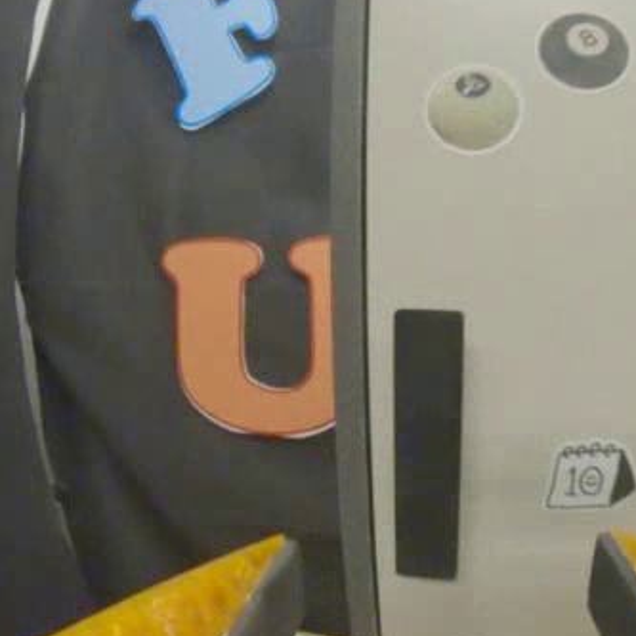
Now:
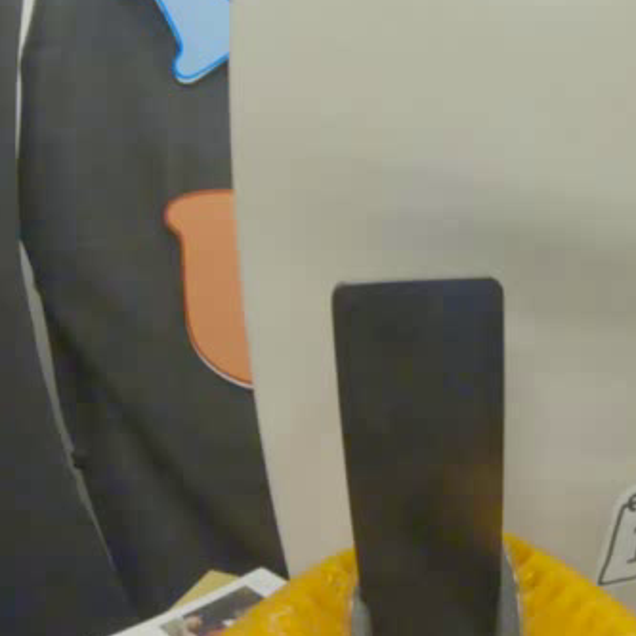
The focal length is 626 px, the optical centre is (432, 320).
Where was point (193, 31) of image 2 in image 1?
[199, 79]
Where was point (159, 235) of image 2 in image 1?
[155, 279]
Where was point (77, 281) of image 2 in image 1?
[70, 318]
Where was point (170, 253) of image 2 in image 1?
[165, 297]
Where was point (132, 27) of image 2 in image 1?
[139, 69]
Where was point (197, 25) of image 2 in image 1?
[203, 74]
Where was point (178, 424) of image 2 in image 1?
[162, 463]
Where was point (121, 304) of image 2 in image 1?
[112, 343]
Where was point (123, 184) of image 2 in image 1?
[121, 225]
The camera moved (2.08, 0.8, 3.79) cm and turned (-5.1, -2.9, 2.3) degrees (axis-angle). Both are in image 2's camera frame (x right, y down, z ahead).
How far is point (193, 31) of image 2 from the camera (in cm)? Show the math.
Match in image 1: (199, 79)
Lens distortion: too large to triangulate
Estimated depth ≈ 79.2 cm
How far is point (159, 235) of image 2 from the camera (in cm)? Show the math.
Match in image 1: (155, 279)
Lens distortion: too large to triangulate
Estimated depth ≈ 81.3 cm
